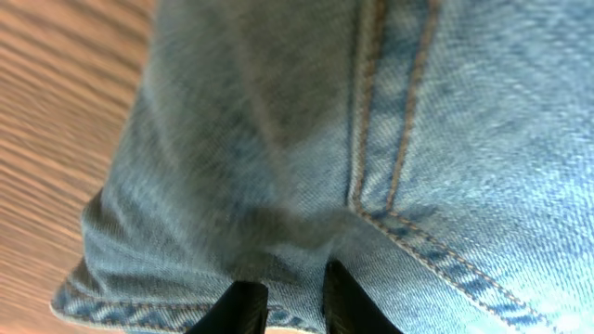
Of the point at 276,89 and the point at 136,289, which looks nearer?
the point at 276,89

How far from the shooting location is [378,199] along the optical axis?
86mm

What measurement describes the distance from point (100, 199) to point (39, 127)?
0.091 feet

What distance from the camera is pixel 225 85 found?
7.8 cm

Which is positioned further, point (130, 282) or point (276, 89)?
point (130, 282)

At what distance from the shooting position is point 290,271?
0.097m

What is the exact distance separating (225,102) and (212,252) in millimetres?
47

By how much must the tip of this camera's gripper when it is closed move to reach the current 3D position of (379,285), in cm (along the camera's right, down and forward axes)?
(2.7, 0.5, 0.3)

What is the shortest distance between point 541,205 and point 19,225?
0.565 ft

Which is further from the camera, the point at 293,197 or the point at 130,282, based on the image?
the point at 130,282

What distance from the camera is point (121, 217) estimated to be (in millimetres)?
97

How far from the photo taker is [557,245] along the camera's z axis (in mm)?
87

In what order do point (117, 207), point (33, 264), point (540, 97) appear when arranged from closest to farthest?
point (540, 97) < point (117, 207) < point (33, 264)

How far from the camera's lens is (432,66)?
7.1cm

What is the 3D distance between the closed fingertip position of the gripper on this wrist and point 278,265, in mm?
6

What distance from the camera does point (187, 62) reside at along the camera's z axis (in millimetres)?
77

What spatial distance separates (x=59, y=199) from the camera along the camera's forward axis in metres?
0.103

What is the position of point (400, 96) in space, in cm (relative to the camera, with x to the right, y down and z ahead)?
(2.5, -1.7, 7.4)

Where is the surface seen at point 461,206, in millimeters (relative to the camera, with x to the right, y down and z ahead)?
(48, 11, 87)

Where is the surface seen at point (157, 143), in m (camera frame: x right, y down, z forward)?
(-0.041, -0.007, 0.087)

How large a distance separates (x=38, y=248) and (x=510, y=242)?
0.165 m

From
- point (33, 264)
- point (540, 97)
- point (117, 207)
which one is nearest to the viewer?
point (540, 97)

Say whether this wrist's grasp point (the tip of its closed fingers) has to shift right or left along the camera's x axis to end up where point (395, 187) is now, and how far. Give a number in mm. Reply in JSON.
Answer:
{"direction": "right", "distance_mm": 28}

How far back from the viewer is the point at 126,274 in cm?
10.8

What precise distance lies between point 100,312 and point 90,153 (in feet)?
0.226

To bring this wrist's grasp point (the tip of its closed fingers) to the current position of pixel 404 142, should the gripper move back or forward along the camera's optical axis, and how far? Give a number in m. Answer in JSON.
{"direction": "back", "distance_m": 0.017}

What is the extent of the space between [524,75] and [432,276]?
6.2cm
